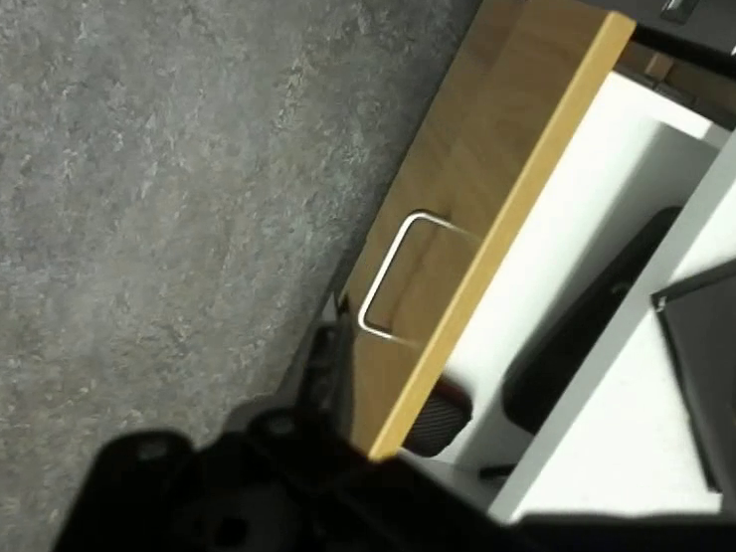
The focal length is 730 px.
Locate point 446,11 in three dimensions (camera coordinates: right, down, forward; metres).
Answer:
(0.130, -0.439, 1.194)

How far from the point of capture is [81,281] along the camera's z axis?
1.37 meters

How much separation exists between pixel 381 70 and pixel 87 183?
54.8 cm

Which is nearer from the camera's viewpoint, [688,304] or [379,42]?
[688,304]

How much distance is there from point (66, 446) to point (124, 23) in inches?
33.93

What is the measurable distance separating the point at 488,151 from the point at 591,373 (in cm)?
16.6

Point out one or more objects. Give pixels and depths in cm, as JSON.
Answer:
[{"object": "drawer", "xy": [528, 117], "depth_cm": 45.8}]

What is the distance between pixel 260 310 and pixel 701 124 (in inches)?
41.32

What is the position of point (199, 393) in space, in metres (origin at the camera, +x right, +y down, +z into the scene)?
(-0.337, 0.235, 1.491)

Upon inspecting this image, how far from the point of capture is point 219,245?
53.25 inches

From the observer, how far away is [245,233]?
52.92 inches

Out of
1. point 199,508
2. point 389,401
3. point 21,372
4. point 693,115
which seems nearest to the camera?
point 199,508

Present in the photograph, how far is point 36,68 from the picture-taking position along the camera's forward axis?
3.941 ft

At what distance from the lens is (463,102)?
0.98 m

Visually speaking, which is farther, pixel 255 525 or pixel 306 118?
pixel 306 118

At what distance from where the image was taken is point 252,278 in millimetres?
1384

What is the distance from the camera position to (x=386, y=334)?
552 millimetres

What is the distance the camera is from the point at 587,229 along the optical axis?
602 mm
